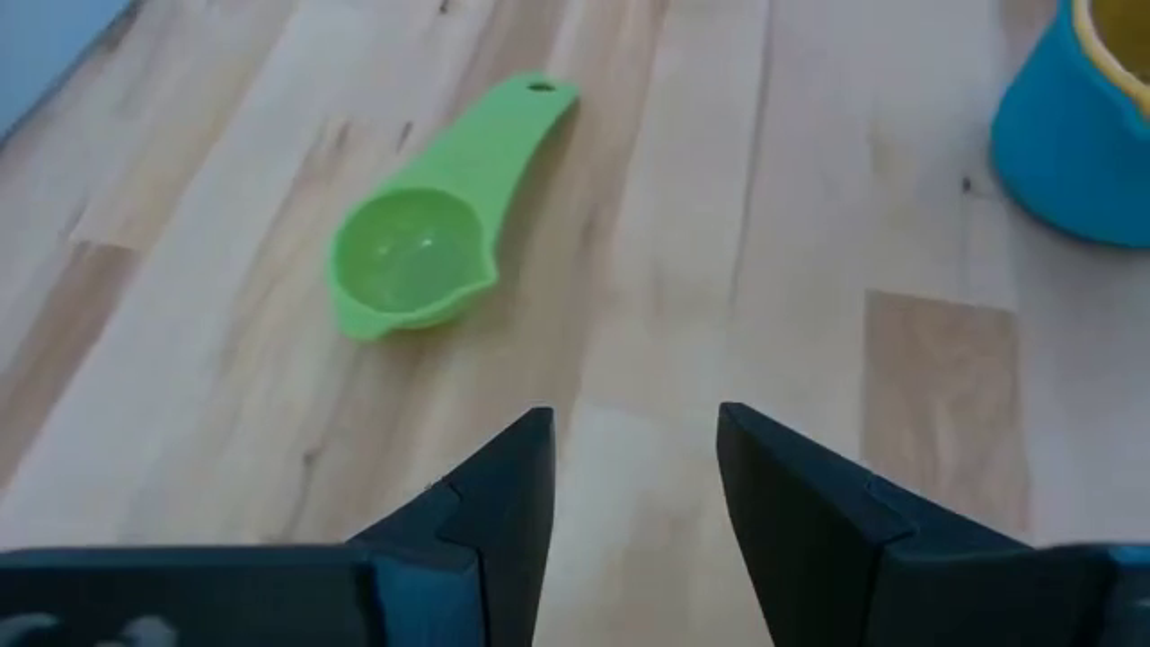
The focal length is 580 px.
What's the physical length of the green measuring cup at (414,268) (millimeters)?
92 mm
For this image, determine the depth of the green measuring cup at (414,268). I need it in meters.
0.201 m
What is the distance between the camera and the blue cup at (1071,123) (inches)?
6.7 in
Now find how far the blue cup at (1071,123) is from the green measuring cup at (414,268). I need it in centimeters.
20.9 cm
